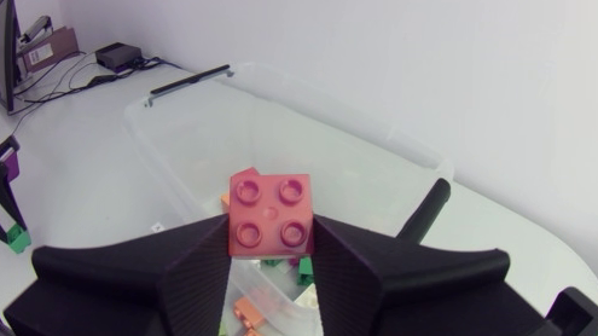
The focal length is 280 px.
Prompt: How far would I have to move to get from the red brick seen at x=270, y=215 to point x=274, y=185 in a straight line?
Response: ~11 mm

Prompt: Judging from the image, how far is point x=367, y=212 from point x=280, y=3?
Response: Roughly 423 mm.

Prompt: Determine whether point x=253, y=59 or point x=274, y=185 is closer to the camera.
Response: It looks like point x=274, y=185 is nearer.

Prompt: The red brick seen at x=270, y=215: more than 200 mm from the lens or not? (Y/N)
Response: N

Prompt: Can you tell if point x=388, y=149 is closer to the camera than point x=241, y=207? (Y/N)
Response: N

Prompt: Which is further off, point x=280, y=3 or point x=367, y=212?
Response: The farther one is point x=280, y=3.

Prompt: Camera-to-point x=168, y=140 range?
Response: 301 mm.

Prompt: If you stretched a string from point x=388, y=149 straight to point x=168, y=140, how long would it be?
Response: approx 246 mm

